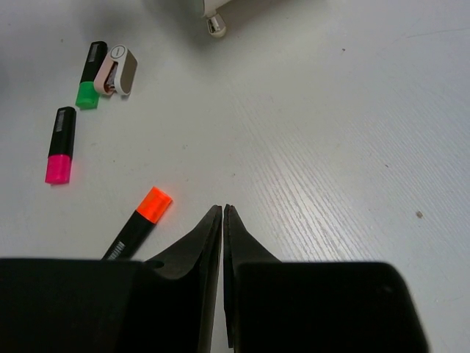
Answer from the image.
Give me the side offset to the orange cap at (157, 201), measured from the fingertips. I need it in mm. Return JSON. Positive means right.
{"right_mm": -78}
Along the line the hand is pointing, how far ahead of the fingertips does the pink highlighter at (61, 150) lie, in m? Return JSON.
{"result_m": 0.169}
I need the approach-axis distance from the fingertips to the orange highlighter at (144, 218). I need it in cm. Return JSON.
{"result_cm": 7.9}
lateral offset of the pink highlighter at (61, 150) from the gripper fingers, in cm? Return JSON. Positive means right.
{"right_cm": -21.0}
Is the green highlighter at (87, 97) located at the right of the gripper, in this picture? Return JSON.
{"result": false}
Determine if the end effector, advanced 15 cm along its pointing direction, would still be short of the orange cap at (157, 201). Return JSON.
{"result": false}
